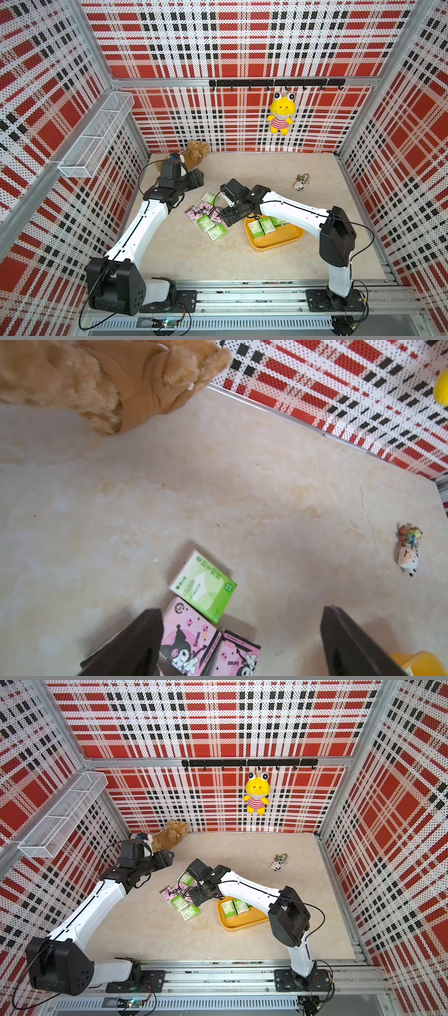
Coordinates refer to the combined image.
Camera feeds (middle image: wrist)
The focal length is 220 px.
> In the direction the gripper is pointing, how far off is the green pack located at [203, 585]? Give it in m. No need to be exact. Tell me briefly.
Around 0.14 metres forward.
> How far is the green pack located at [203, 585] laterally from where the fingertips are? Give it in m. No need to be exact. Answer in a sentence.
That's 0.05 metres to the left.
